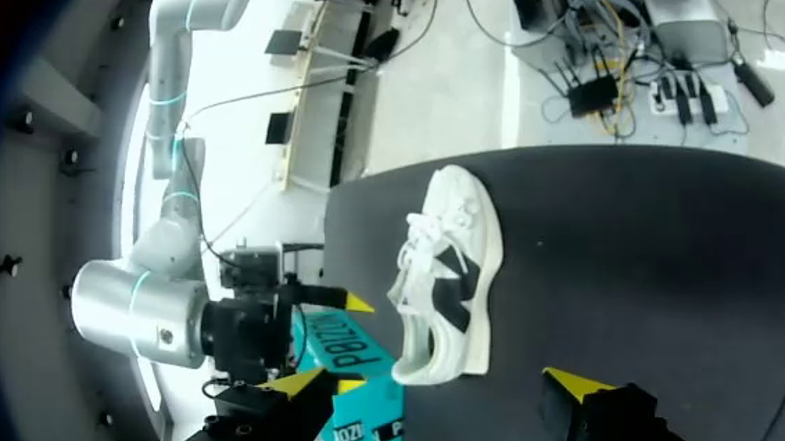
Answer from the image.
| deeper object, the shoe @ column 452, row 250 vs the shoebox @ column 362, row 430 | the shoebox |
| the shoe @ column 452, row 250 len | 279 mm |
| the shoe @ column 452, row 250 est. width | 113 mm |
